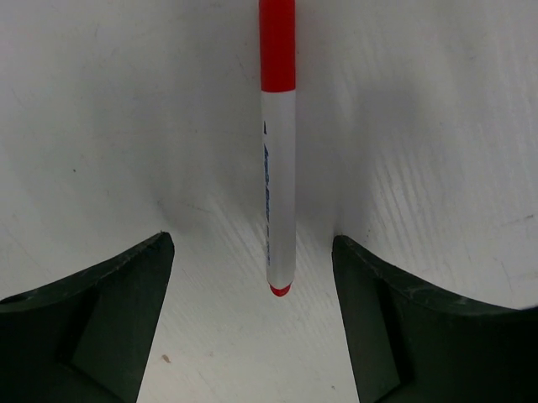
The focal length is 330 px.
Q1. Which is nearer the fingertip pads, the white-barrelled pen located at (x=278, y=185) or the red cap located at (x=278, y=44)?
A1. the white-barrelled pen

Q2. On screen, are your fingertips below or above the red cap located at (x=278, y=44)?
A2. below

